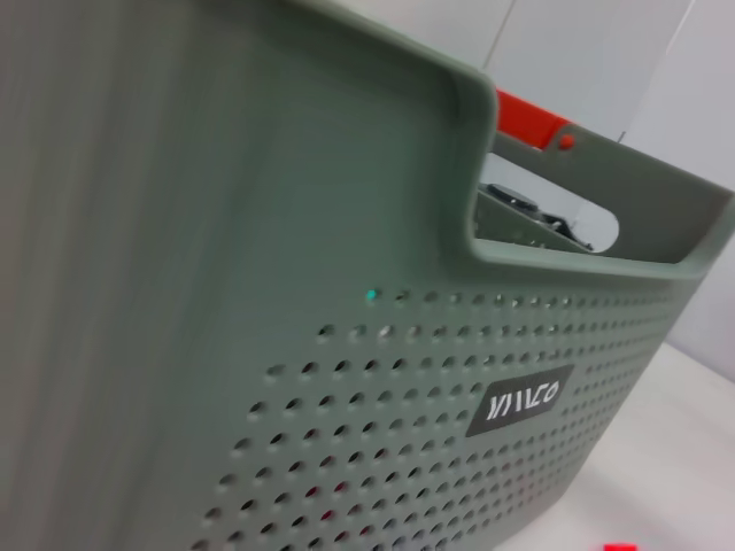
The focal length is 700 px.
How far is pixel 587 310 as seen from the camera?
9.45 inches

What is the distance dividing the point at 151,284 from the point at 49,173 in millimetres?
25

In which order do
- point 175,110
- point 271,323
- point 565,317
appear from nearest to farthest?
point 175,110 → point 271,323 → point 565,317

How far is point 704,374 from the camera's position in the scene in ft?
2.65

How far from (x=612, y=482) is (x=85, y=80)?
1.430 feet

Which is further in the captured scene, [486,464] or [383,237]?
[486,464]

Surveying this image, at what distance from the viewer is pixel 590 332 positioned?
0.25 m

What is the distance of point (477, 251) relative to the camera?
162 millimetres

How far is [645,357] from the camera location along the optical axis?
342mm

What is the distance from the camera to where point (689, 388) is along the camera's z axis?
73.3 cm

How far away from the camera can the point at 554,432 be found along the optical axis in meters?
0.29

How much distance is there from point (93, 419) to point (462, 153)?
9.0cm

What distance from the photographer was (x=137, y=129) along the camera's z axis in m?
0.11

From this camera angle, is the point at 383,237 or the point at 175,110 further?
the point at 383,237

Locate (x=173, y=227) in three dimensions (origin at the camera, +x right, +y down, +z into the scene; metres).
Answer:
(-0.032, -0.009, 0.121)

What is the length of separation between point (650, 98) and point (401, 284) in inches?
33.89

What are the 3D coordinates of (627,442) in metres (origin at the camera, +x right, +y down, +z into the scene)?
(0.201, 0.122, 0.531)

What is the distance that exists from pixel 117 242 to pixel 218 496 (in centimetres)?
7.1

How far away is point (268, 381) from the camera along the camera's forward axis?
15.2 cm

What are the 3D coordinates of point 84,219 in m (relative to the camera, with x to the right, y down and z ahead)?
(-0.047, -0.010, 0.120)

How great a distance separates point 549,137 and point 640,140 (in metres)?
0.55

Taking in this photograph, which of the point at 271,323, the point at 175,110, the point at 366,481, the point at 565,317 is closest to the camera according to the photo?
the point at 175,110
